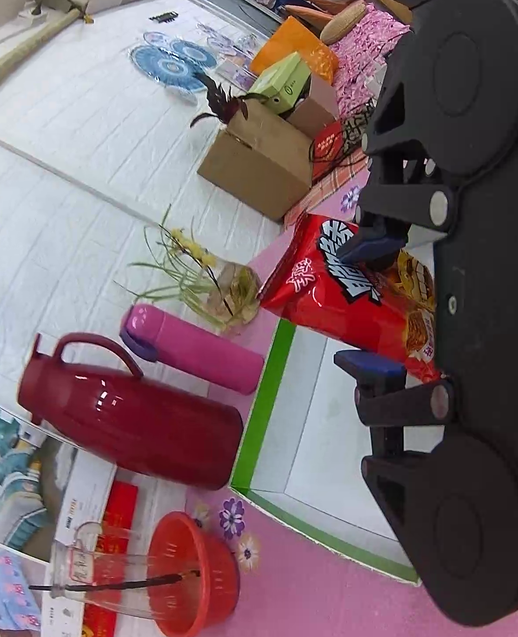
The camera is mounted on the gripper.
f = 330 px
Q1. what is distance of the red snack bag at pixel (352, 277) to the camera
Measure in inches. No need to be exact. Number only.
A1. 5

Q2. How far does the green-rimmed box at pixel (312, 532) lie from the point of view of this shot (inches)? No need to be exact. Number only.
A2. 8

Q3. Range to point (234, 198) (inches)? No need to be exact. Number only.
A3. 31

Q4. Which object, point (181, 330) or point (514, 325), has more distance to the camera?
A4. point (181, 330)

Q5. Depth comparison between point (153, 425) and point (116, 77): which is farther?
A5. point (116, 77)

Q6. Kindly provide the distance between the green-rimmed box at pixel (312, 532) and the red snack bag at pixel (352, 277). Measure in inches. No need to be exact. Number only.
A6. 7

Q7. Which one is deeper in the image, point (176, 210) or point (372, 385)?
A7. point (176, 210)

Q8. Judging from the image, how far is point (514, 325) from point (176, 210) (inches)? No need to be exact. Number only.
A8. 28

